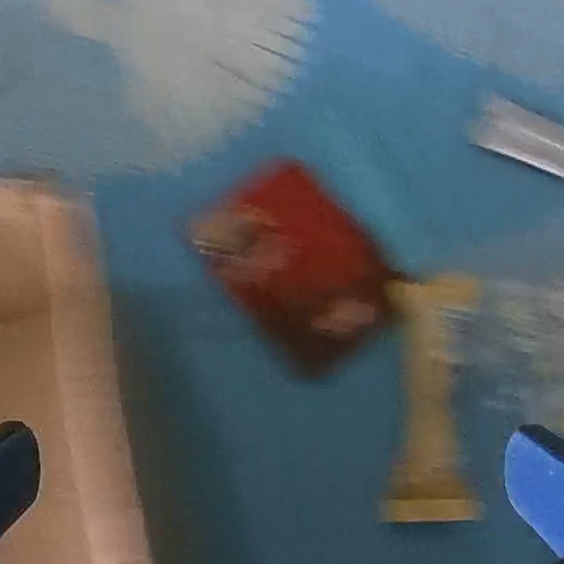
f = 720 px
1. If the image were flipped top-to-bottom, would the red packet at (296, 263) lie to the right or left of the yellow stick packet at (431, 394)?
left
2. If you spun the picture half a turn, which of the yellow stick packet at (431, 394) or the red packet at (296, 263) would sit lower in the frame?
the red packet
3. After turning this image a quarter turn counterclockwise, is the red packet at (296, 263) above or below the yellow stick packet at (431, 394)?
below
